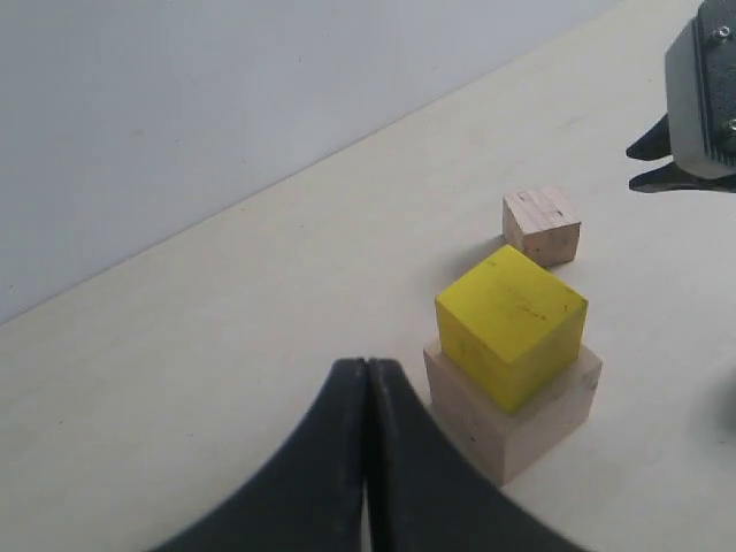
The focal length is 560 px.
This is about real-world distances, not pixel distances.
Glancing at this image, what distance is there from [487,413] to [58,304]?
0.437 m

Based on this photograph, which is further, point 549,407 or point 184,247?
point 184,247

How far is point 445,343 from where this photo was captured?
0.355 m

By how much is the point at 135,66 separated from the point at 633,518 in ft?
1.635

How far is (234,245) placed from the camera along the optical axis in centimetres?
57.6

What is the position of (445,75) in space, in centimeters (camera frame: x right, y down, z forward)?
(9.4, -20.7, 67.4)

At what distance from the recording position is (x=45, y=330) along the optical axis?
0.540m

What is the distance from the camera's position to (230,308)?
0.522 m

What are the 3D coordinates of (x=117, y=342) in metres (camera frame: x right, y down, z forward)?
(-0.225, 0.083, 0.517)

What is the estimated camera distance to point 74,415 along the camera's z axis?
47.2 centimetres

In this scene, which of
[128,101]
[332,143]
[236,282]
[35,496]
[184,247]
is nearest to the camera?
[35,496]

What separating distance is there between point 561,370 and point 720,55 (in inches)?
7.72

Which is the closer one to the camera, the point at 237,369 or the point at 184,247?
the point at 237,369

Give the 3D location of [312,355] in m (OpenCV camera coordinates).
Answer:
(-0.045, 0.089, 0.474)

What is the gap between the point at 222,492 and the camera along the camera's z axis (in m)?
0.410

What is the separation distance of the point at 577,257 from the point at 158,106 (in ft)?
1.297

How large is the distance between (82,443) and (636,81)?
26.23 inches

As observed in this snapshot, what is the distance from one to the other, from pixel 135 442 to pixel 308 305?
175 mm

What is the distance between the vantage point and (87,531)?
1.334 ft

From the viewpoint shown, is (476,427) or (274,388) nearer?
(476,427)

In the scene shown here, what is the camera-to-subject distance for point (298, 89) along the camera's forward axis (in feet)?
1.892

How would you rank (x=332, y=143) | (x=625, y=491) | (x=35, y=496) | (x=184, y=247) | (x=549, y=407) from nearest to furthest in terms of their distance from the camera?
1. (x=549, y=407)
2. (x=625, y=491)
3. (x=35, y=496)
4. (x=184, y=247)
5. (x=332, y=143)

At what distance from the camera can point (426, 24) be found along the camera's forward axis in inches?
24.17
